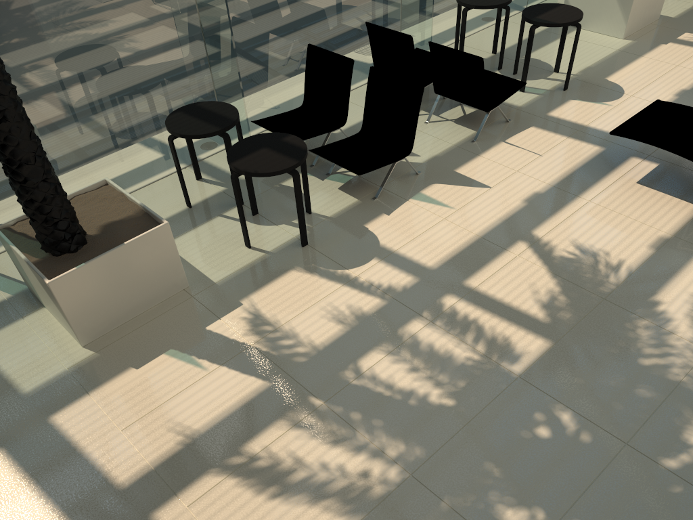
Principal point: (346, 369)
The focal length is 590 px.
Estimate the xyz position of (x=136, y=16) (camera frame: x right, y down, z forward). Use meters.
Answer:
(-1.87, -3.14, 5.24)

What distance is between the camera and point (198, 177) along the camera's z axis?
6186 mm

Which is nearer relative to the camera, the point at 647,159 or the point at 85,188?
the point at 85,188

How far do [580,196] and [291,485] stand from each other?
403cm

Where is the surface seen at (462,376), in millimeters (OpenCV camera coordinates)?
(829, 45, 4216)

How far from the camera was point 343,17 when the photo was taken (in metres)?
6.79

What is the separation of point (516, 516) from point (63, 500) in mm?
2787

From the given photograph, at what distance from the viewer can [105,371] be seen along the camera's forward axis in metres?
4.42

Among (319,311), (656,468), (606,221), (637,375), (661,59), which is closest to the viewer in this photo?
(656,468)

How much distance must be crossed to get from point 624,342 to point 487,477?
5.31 feet

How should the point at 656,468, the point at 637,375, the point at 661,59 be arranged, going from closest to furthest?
the point at 656,468 → the point at 637,375 → the point at 661,59

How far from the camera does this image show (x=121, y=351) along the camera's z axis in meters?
4.56

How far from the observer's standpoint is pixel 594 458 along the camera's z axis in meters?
3.71

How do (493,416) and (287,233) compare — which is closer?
(493,416)

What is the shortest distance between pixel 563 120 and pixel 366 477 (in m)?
5.14

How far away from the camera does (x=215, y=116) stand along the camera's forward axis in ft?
17.9

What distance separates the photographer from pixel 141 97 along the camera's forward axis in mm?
5657

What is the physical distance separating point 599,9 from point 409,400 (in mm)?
7227

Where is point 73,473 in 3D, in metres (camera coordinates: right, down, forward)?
(-1.77, 0.67, 3.83)

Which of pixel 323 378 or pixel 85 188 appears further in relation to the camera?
pixel 85 188

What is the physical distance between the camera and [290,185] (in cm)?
603

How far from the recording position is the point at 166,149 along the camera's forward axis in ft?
20.1

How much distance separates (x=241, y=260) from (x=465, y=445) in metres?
2.66
